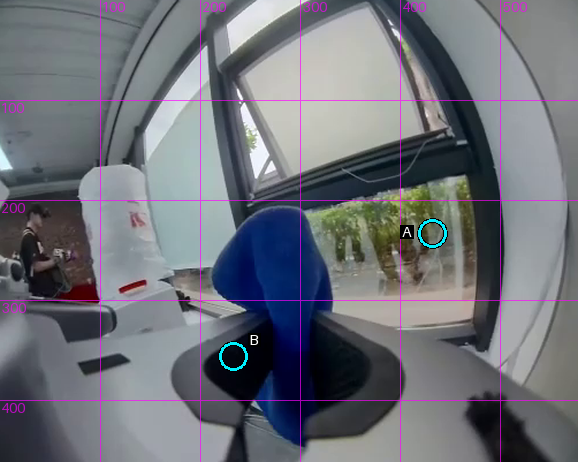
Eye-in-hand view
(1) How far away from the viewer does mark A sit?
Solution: 21.2 inches.
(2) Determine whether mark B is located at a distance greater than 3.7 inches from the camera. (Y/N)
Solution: N.
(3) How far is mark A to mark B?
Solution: 29.0 inches.
